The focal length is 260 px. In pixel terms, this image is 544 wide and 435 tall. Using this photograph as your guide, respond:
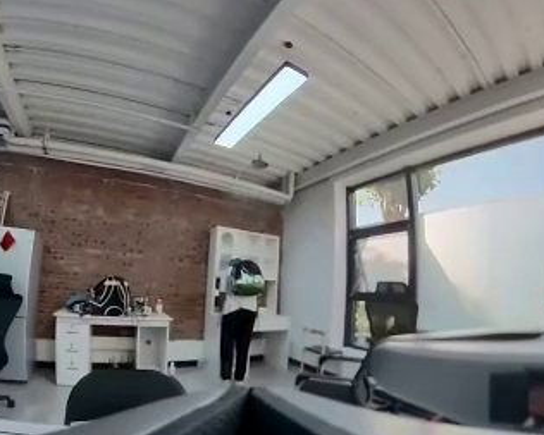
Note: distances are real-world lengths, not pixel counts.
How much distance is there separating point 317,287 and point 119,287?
238.4 centimetres

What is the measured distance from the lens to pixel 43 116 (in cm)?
226.2

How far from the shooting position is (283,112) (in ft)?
8.610

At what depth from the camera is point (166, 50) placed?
1789 millimetres

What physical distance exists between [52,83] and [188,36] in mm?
1416

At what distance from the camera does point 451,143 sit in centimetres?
234.2

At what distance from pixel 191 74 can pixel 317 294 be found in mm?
2837

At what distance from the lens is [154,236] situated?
10.124ft

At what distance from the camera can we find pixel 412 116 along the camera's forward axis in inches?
99.26

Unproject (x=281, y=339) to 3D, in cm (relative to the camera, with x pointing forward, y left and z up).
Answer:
(322.5, -15.0, -162.8)

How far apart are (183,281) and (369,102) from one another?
2.939 metres

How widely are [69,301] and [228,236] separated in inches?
79.84

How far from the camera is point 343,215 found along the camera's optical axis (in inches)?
137.39

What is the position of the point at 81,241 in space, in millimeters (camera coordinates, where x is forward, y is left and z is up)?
(2566, 2215, -220)

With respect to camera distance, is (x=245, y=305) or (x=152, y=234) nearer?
(x=245, y=305)

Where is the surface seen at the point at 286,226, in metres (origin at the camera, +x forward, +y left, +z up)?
(4.152, -0.236, -0.134)

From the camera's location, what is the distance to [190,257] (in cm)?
329.2

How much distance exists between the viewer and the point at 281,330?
3254 millimetres

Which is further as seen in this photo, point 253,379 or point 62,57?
point 253,379

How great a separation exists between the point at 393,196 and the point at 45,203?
4155mm

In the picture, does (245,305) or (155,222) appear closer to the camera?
(245,305)
